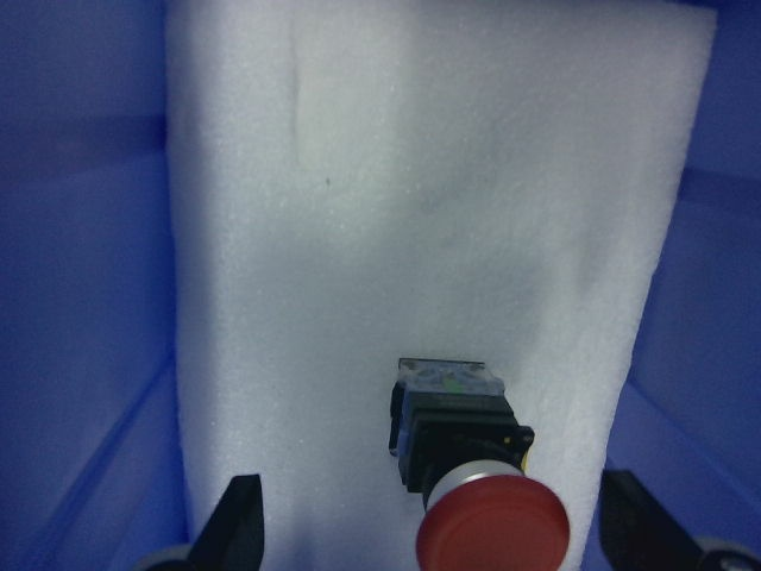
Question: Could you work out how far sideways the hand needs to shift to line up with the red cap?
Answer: 0.013 m to the right

